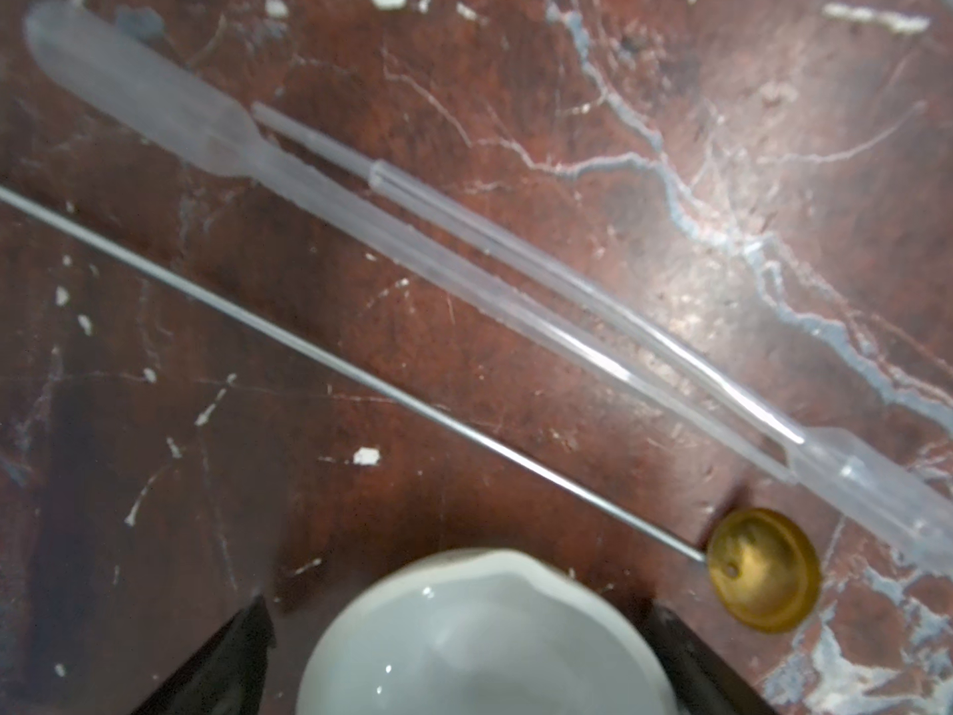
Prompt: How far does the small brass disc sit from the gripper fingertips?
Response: It measures 61 mm.

